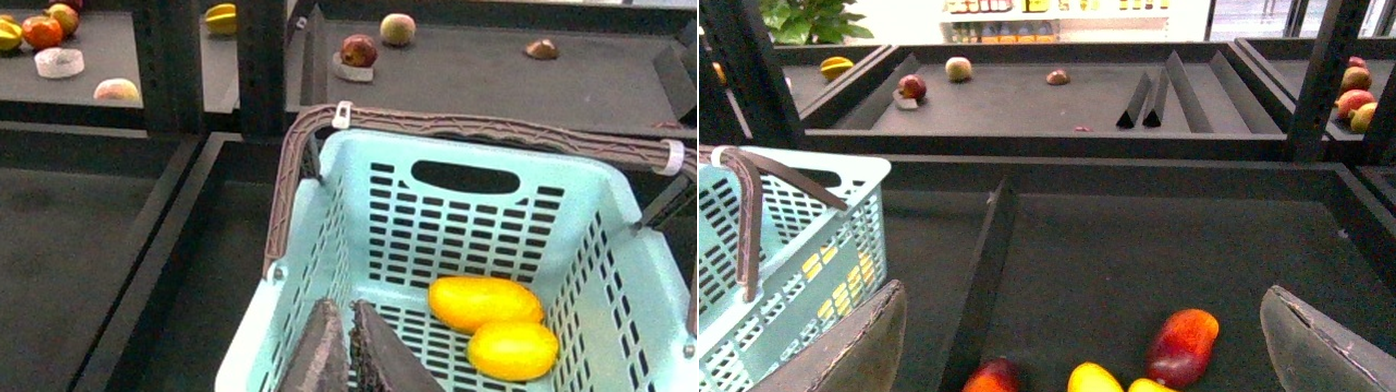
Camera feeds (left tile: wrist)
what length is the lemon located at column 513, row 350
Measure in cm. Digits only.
8.4
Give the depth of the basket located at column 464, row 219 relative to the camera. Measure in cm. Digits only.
64.8
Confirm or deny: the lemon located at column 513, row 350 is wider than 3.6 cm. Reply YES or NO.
YES.
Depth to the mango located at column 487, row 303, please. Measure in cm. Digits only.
62.3
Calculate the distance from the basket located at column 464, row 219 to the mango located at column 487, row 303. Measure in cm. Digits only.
9.0
